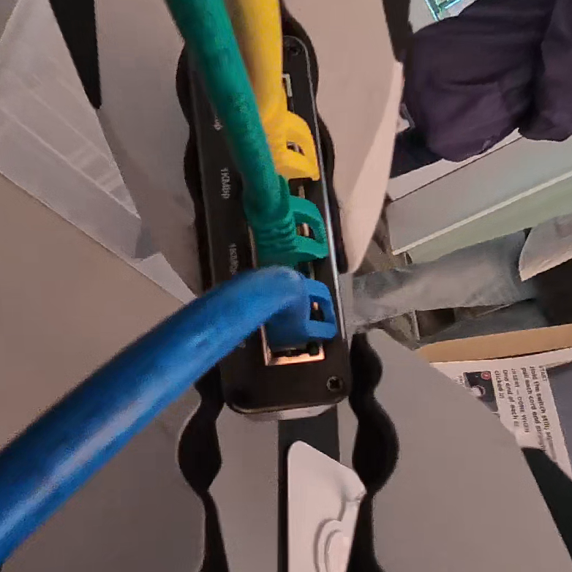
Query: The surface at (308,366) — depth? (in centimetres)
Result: about 12.1 cm
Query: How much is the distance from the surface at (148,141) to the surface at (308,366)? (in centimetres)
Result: about 8.0 cm
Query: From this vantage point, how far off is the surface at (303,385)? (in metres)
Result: about 0.120 m
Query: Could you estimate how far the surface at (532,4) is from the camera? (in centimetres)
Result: about 129.1 cm
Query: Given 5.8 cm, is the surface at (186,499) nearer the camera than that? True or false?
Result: false
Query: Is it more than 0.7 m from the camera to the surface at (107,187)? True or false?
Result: false
